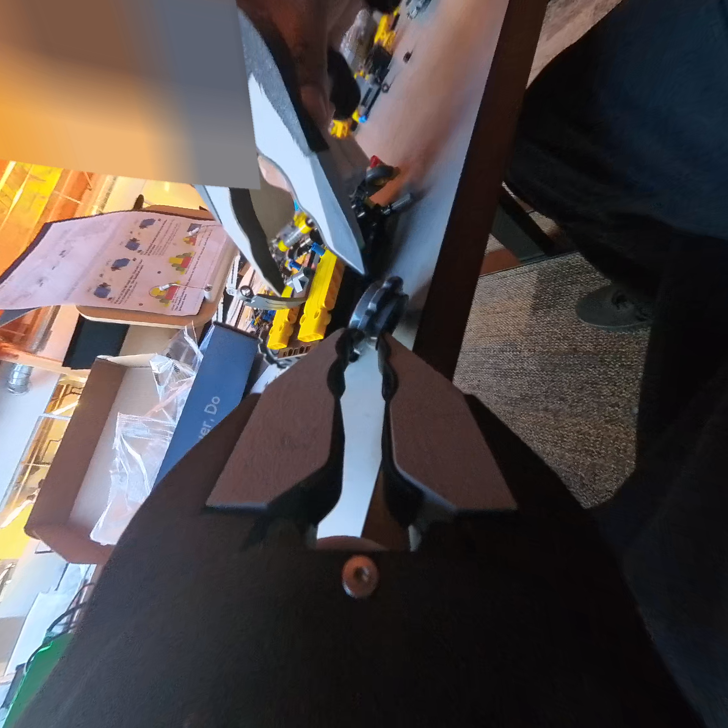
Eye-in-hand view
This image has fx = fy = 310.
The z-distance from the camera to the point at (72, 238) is 66.1 cm.
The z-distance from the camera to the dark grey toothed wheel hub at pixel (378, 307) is 13.7 cm.
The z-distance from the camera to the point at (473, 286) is 16.7 cm.
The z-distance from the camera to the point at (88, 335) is 141.3 cm.
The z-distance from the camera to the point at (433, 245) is 16.1 cm.
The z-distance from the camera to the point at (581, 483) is 64.1 cm.
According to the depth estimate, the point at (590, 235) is 39.1 cm from the camera.
